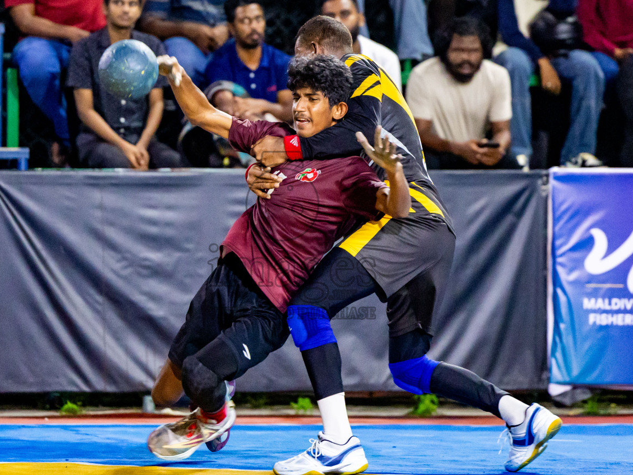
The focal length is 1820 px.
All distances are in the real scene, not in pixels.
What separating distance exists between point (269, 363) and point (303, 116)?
16.1 feet

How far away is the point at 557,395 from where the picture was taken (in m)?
13.0

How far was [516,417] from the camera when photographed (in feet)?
25.7

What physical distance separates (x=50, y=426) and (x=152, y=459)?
2.72 m

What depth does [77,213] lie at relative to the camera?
1245 cm

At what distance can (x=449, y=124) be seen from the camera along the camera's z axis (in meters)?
15.6

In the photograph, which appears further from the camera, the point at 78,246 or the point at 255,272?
the point at 78,246

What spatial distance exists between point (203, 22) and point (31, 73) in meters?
1.96

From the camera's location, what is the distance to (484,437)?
34.5 feet

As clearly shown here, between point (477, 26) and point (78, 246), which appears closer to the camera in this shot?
point (78, 246)

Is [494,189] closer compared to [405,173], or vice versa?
[405,173]

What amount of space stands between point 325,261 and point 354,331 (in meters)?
5.01

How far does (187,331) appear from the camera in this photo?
26.6ft

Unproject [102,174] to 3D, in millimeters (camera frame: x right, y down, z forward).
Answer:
(-1462, -429, 12465)

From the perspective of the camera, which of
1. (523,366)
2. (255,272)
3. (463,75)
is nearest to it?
(255,272)

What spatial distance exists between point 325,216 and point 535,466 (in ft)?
4.98

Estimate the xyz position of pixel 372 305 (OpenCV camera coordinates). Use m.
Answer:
(0.39, 0.48, 12.73)

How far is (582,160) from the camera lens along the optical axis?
15555mm

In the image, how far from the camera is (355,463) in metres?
7.51

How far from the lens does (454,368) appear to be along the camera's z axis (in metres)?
7.93

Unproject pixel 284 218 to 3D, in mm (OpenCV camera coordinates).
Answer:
(-137, -82, 7885)

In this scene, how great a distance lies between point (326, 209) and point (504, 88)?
785 cm

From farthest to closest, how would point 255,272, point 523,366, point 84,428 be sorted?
1. point 523,366
2. point 84,428
3. point 255,272
